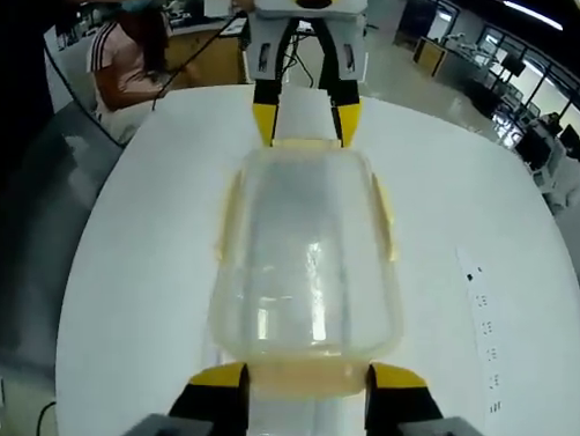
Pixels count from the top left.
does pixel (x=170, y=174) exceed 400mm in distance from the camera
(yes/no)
No
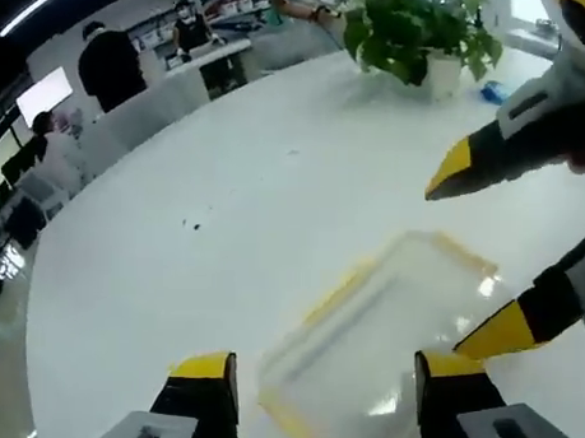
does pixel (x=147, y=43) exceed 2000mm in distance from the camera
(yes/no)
Yes
